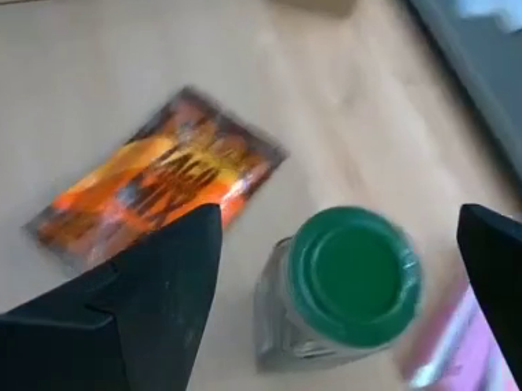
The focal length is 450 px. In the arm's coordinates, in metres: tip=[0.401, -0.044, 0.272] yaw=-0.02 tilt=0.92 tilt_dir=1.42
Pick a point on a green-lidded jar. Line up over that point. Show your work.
Green-lidded jar: pixel (339, 281)
Where the gripper would land: (319, 256)
Error right in the picture ≈ 0.006 m
Error up in the picture ≈ -0.008 m
Picture right, in the arm's axes = (cos(yaw), sin(yaw)) = (cos(-0.02), sin(-0.02)) = (1.000, -0.020)
Picture up, in the arm's axes = (-sin(yaw), cos(yaw)) = (0.020, 1.000)
Move = error right × picture right + error up × picture up = 0.006 × (1.000, -0.020) + (-0.008) × (0.020, 1.000) = (0.006, -0.008) m
New position = tip + move = (0.401, -0.044) + (0.006, -0.008) = (0.407, -0.052) m
Distance to move = √(0.006² + (-0.008)²) = 0.010 m
Already lined up (within 0.02 m)? 0.010 < 0.02, so yes
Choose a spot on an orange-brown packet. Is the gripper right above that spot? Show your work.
Orange-brown packet: pixel (197, 159)
Where the gripper would land: (319, 256)
Error right in the picture ≈ -0.048 m
Error up in the picture ≈ 0.086 m
Picture right, in the arm's axes = (cos(yaw), sin(yaw)) = (cos(-0.02), sin(-0.02)) = (1.000, -0.020)
Picture up, in the arm's axes = (-sin(yaw), cos(yaw)) = (0.020, 1.000)
Move = error right × picture right + error up × picture up = -0.048 × (1.000, -0.020) + 0.086 × (0.020, 1.000) = (-0.046, 0.087) m
New position = tip + move = (0.401, -0.044) + (-0.046, 0.087) = (0.355, 0.043) m
Distance to move = √((-0.046)² + 0.087²) = 0.098 m
Lined up (within 0.02 m)? 0.098 ≥ 0.02, so no
